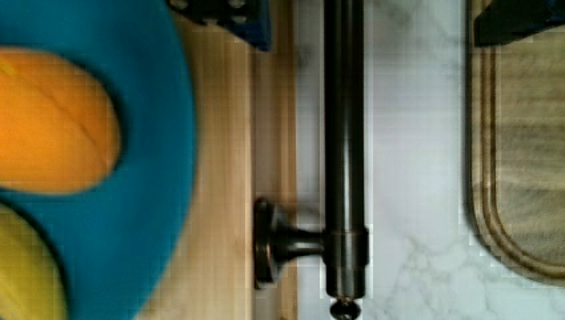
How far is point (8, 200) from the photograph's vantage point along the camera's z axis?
0.653 ft

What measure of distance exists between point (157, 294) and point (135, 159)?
0.063 m

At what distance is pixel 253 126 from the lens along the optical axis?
0.188 metres

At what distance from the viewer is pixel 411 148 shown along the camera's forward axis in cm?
29.5

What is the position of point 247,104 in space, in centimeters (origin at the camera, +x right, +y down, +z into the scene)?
(-1.9, -2.3, 18.3)

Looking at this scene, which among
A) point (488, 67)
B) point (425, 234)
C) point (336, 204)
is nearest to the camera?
point (336, 204)

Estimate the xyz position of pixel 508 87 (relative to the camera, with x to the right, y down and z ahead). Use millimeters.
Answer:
(143, -44, 269)

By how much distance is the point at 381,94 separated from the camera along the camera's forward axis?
29.9 cm

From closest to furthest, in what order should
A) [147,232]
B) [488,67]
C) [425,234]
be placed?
1. [147,232]
2. [488,67]
3. [425,234]

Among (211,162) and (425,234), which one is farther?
(425,234)

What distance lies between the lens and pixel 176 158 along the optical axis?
17.0 cm

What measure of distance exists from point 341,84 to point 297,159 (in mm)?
106

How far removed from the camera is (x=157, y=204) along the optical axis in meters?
0.175

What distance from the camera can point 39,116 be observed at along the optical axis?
5.64 inches

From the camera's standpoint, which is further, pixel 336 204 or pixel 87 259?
pixel 336 204

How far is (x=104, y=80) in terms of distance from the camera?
18.9 cm

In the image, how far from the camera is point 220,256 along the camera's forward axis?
0.608ft

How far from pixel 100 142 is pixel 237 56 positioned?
0.223ft

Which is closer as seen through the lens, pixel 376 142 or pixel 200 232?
pixel 200 232

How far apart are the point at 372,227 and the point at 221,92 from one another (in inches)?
6.63

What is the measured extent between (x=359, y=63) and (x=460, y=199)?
13.6 cm

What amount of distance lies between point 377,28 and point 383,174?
10.6 centimetres

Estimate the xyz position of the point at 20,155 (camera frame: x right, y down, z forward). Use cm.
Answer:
(-9.4, 0.0, 14.4)
